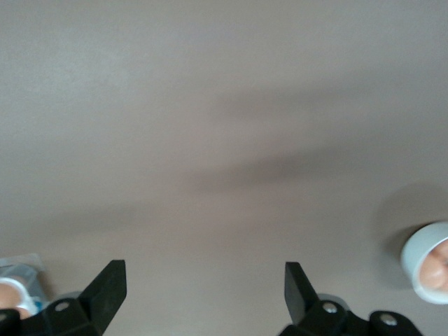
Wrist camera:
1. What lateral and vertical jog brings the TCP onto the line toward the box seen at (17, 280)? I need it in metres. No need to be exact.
0.26 metres to the left and 0.11 metres down, then it's aligned.
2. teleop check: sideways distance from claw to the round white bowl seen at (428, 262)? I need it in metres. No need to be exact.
Probably 0.29 metres to the right.
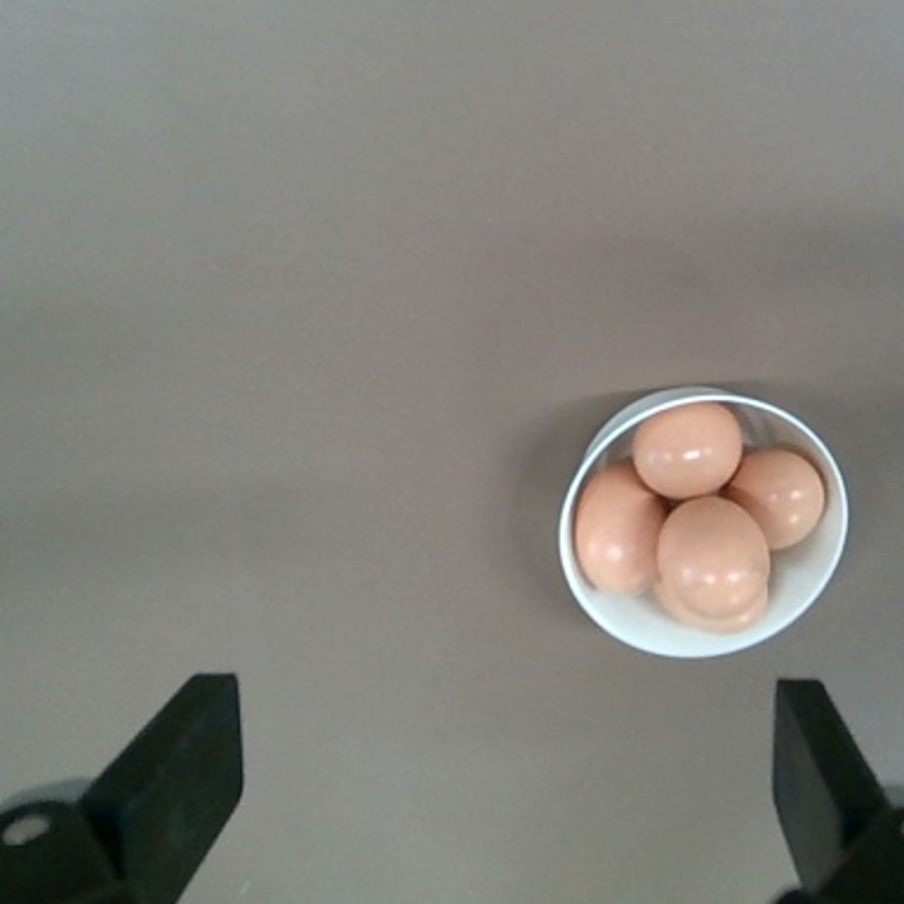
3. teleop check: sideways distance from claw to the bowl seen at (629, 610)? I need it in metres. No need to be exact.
Probably 0.04 metres to the right.
